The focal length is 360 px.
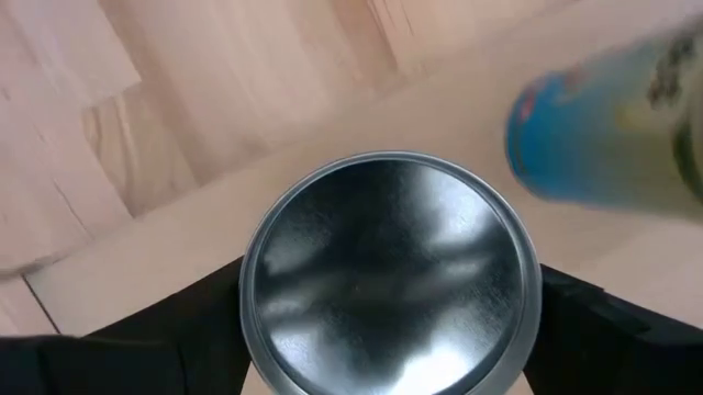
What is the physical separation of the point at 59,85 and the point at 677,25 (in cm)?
32.9

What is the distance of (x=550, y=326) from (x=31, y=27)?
0.929ft

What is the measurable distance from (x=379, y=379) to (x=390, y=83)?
0.174m

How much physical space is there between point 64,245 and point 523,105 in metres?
0.269

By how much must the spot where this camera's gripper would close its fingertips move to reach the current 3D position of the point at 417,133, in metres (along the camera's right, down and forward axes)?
(0.023, -0.051, 0.064)

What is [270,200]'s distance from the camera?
17.3 cm

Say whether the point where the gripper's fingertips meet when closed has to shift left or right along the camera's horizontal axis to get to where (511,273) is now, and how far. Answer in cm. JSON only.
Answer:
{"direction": "right", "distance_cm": 2.8}

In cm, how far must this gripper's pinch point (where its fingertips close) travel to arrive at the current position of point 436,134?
8.8

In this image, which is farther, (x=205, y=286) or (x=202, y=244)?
(x=202, y=244)

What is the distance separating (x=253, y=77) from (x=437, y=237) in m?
0.166

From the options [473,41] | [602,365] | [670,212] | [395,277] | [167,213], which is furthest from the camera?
[473,41]

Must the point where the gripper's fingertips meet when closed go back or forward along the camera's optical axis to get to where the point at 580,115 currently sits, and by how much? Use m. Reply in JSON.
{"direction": "forward", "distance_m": 0.018}

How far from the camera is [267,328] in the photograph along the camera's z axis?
8.1 centimetres

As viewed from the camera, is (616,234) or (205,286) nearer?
(205,286)

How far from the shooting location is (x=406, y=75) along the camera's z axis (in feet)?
0.698

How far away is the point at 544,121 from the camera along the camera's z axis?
5.82 inches

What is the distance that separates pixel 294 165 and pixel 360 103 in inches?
2.64

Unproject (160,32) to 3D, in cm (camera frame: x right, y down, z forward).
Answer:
(-10.8, -9.7, 20.3)

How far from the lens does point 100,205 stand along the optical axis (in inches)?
8.34

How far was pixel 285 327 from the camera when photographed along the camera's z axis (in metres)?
0.082

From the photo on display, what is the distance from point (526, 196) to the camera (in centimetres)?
17.9

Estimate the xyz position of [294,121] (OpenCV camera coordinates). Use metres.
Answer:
(-0.032, -0.047, 0.212)

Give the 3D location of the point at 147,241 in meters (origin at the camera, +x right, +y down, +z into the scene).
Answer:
(-0.097, 0.020, 0.171)

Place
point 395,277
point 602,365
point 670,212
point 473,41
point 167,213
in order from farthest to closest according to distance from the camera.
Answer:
point 473,41
point 167,213
point 670,212
point 395,277
point 602,365

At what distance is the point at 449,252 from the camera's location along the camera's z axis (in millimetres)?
86

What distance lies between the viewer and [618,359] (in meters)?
0.061

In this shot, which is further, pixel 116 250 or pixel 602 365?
pixel 116 250
